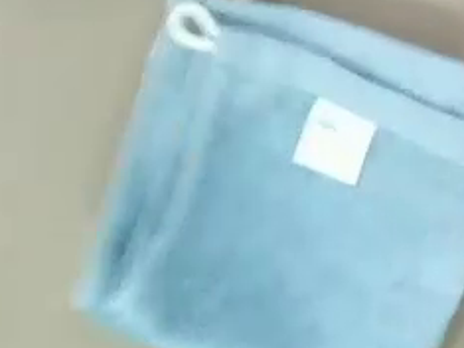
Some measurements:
| width (the white name tag near column 332, row 147) | 3.3 cm |
| point-to-point distance the white name tag near column 332, row 147–the blue-grey towel near column 307, row 285 | 7.0 cm |
